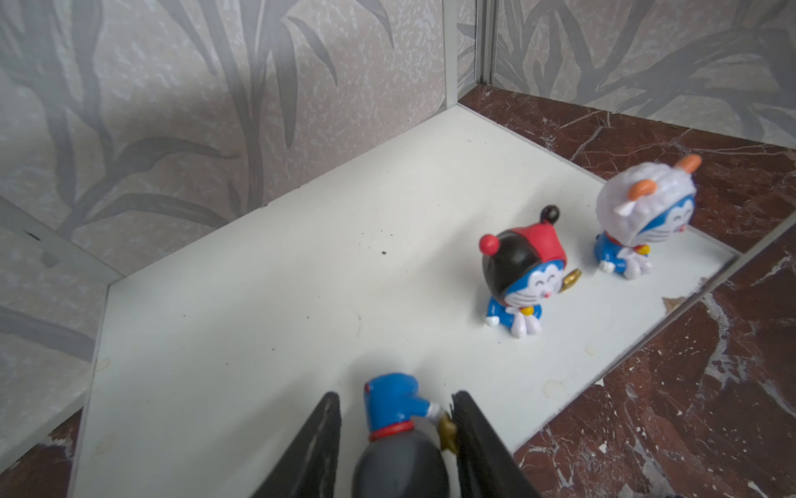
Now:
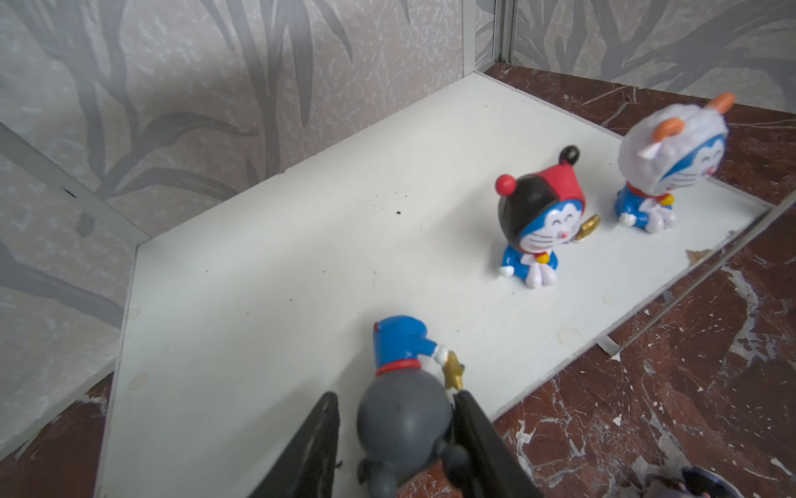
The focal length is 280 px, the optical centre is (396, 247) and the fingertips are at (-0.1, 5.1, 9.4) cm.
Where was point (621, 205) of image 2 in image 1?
[600, 252]
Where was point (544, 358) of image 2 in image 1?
[532, 414]
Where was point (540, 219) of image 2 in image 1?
[524, 279]
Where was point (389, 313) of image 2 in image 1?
[378, 368]
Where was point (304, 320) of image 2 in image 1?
[287, 370]
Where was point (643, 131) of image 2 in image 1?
[618, 187]
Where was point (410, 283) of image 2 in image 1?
[396, 330]
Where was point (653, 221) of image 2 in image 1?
[631, 268]
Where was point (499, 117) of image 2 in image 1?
[482, 152]
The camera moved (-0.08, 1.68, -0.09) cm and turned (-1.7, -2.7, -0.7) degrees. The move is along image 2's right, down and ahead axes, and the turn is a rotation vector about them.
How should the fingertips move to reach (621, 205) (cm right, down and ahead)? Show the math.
Same point in image 1: (600, 252)
Lens distortion: small
With the camera's turn undone = (600, 252) rotated by (1.7, 2.7, 0.7) degrees = (621, 246)
Shift in y = 246 − 205 = 41 px
Pixels from centre = 246 − 247 = -1 px
Depth = (focal length × move down − pixels from centre × move ahead) ÷ shift = (280 × 1.68 − (-1) × (-0.09)) ÷ 41 = (470.4 − 0.09) ÷ 41 = 470.31 ÷ 41 = 11.5 cm
Right of the camera = (x − centre x) × depth ÷ focal length = (621 − 396) × 11.5 ÷ 280 = 9.2 cm
Down from the camera = (y − centre y) × depth ÷ focal length = (205 − 247) × 11.5 ÷ 280 = -1.7 cm
Offset = (right, down, depth) − fingertips = (9.2, -1.7, 11.5) − (-0.1, 5.1, 9.4) = (9.3, -6.8, 2.1) cm
Between the fingers? no
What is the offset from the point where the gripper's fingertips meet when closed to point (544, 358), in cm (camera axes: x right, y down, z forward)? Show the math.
Same point in image 1: (532, 414)
Lens distortion: small
With the camera's turn undone = (532, 414) rotated by (1.7, 2.7, 0.7) degrees = (544, 408)
Shift in y = 408 − 358 = 50 px
Pixels from centre = 408 − 247 = 161 px
Depth = (focal length × move down − pixels from centre × move ahead) ÷ shift = (280 × 1.68 − 161 × (-0.09)) ÷ 50 = (470.4 − (-14.49)) ÷ 50 = 484.89 ÷ 50 = 9.7 cm
Right of the camera ≈ 5.1 cm
Down from the camera ≈ 3.6 cm
Offset = (right, down, depth) − fingertips = (5.1, 3.6, 9.7) − (-0.1, 5.1, 9.4) = (5.2, -1.5, 0.3) cm
Between the fingers? no
